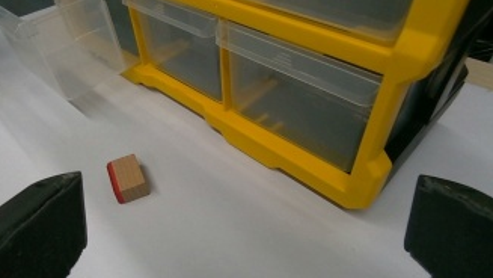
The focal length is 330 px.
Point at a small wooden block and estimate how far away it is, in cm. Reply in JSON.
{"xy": [131, 189], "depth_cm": 24.9}
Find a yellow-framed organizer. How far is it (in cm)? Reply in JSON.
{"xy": [404, 61], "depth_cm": 14.7}
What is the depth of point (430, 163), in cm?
26.4
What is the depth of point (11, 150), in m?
0.309
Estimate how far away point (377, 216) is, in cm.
23.3
